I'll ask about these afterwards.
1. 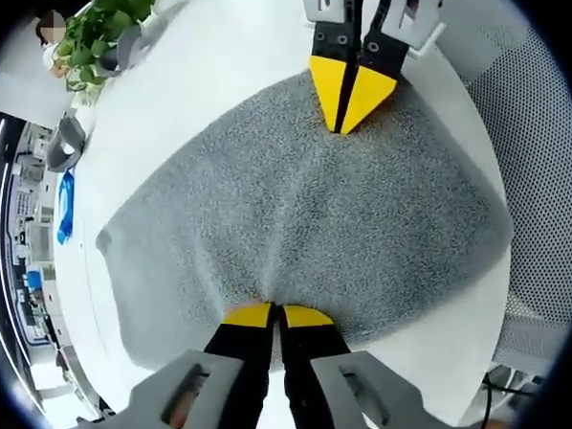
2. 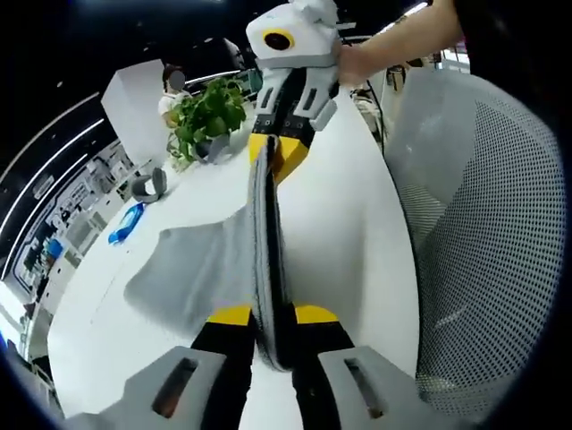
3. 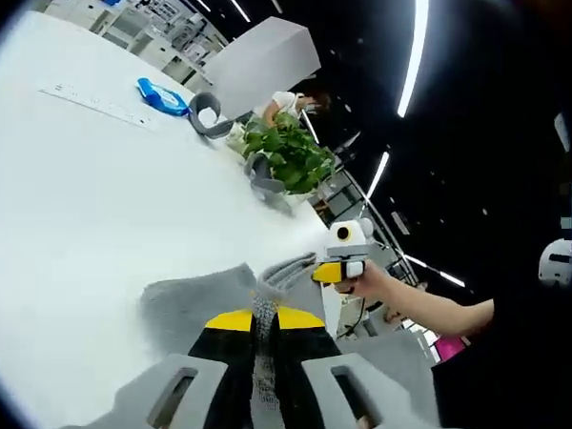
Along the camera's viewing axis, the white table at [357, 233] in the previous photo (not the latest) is 21.7 cm out.
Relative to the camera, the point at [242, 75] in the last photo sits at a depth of 258.3 cm.
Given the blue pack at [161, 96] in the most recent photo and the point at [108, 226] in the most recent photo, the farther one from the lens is the blue pack at [161, 96] in the most recent photo.
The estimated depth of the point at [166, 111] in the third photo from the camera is 40.3 cm.
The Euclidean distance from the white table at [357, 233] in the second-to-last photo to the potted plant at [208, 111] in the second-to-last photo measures 63.3 cm.
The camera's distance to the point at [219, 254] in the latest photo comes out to 27.7 cm.
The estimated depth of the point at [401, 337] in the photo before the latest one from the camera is 11.4 cm.
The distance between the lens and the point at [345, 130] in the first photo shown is 11.3 cm.
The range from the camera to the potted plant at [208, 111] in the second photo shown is 56.7 cm.
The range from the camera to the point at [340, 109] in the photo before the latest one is 68.6 cm.
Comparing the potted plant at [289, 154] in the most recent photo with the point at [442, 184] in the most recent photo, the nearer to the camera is the potted plant at [289, 154] in the most recent photo.
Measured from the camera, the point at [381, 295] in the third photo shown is 34.4 cm away.
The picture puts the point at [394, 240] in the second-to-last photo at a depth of 19.0 cm.
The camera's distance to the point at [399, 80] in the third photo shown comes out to 200.3 cm.
